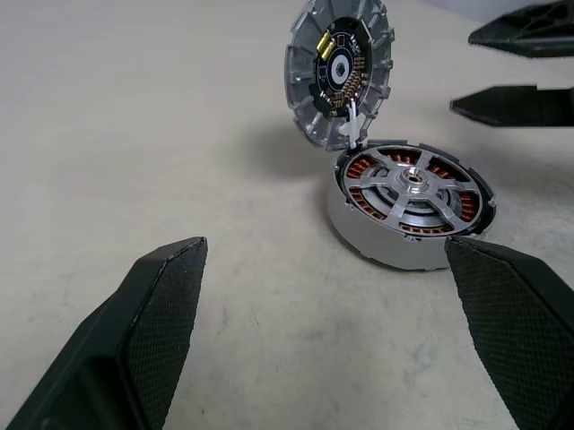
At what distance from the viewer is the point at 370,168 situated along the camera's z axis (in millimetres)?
161

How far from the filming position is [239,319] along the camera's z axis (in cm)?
11.8

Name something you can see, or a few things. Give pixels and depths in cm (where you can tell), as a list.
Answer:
- beige table (135, 117)
- lid (340, 71): 15.0 cm
- motor housing (408, 218): 14.0 cm
- spoked rotor (414, 185)

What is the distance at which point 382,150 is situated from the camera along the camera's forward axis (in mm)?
171

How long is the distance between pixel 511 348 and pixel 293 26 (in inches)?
4.83

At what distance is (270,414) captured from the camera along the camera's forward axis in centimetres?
9.6

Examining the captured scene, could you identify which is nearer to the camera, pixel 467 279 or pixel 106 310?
pixel 106 310

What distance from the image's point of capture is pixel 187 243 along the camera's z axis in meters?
0.092

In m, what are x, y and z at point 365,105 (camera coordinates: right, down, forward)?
(0.038, -0.055, 0.164)

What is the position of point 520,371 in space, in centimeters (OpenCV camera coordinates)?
(4.7, 3.0, 6.8)

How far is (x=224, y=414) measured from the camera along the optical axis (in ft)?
0.301

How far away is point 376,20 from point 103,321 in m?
0.154

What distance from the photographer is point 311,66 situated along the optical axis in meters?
0.138

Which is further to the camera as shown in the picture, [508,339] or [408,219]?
[408,219]

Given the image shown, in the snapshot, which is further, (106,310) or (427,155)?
(427,155)

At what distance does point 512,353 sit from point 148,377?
0.072 metres

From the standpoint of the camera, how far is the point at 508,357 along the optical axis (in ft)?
0.236
